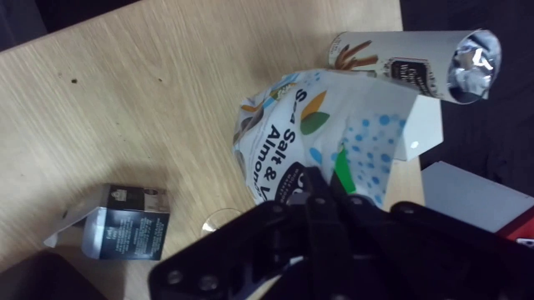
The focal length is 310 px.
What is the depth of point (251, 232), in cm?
10.4
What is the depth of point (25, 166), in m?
0.356
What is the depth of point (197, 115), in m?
0.411
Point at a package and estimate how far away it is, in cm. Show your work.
Position in the image: (123, 211)
Endpoints: (61, 217), (166, 227)
Span in pixels = sqrt((166 - 61)**2 + (227 - 217)**2) = 105 px
Real span ~ 13.0 cm
Distance = focal length * real span / span in pixels = 310 * 13.0 / 105 = 38.4 cm
